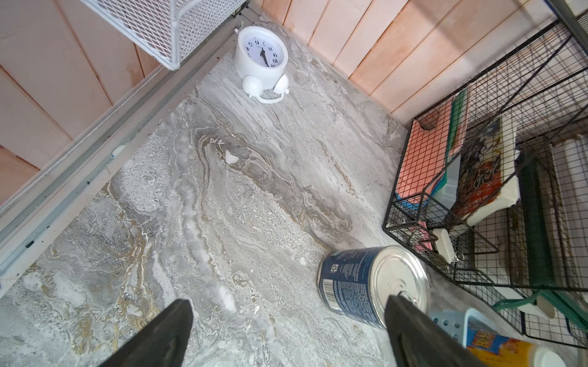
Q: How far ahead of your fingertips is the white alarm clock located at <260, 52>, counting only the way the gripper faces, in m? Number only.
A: 0.347
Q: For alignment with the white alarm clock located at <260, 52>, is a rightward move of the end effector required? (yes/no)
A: no
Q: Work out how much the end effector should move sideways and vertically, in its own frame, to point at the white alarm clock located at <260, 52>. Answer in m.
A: left: 0.048 / up: 0.122
